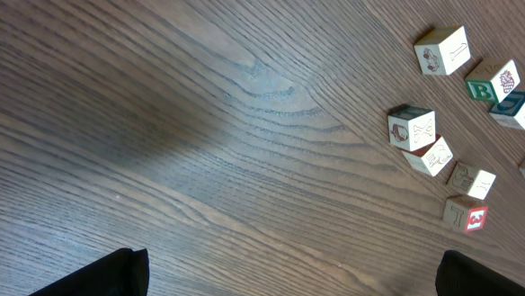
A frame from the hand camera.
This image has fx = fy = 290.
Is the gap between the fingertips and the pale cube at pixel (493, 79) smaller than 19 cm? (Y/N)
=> N.
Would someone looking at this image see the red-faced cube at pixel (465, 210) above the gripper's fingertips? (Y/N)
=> Y.
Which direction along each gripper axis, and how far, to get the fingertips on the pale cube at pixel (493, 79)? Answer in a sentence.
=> The TCP reaches the pale cube at pixel (493, 79) after a tool-frame translation of 20.1 cm right, 2.3 cm up and 21.2 cm forward.
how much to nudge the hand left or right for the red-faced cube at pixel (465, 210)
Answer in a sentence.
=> The lateral move that lines the hand up with the red-faced cube at pixel (465, 210) is 20.9 cm right.
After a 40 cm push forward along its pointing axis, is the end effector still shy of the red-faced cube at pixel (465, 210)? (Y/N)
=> N.
